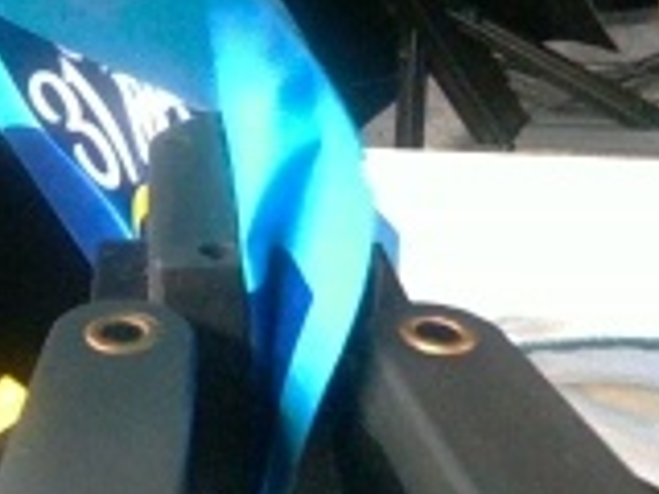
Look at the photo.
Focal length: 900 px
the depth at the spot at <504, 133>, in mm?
approx. 1740 mm
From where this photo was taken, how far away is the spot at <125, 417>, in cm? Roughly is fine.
approx. 6 cm
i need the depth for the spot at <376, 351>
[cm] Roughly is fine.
approx. 8 cm
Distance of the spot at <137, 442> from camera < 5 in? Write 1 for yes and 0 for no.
1
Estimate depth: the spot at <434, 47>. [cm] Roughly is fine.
approx. 164 cm
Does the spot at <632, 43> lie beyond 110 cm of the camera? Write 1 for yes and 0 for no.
1
